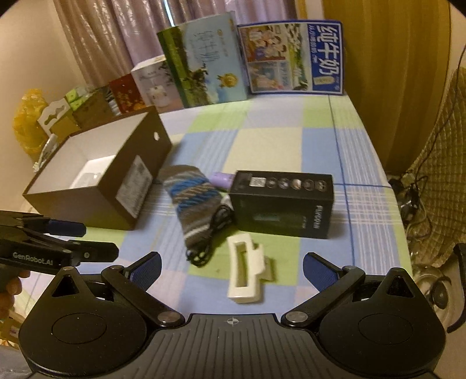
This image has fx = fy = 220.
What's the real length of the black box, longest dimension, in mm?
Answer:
about 122 mm
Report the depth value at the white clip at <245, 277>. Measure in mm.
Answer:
about 256 mm
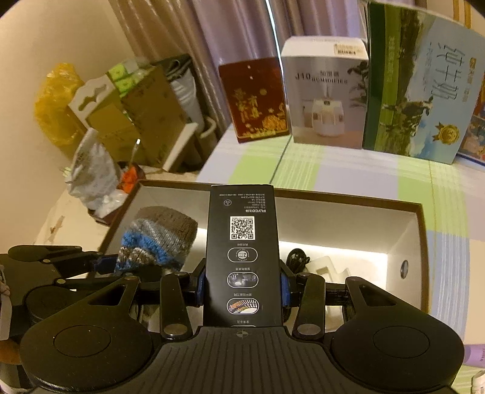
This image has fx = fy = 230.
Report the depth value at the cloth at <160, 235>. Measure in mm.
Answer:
about 203 mm
